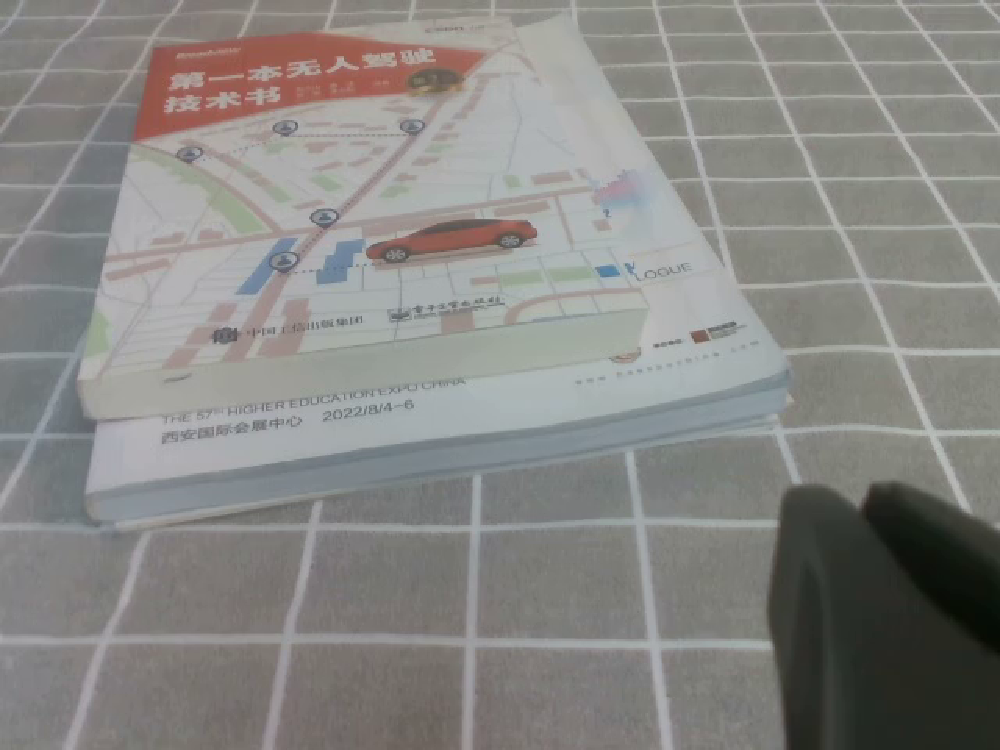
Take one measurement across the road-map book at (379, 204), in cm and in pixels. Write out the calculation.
Actual span ≈ 19.8 cm
Opposite edges: (110, 236), (627, 175)
Apparent span = √((627 - 110)² + (236 - 175)²) = 521 px
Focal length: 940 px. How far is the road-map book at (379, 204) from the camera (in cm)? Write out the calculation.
Distance from the camera = focal length × actual span / apparent span = 940 × 19.8 / 521 = 35.7 cm
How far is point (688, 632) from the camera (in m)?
0.251
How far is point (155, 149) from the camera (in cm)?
37.8
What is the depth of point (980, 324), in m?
0.343
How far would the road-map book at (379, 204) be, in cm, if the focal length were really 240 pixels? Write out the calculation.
Distance from the camera = focal length × actual span / apparent span = 240 × 19.8 / 521 = 9.1 cm
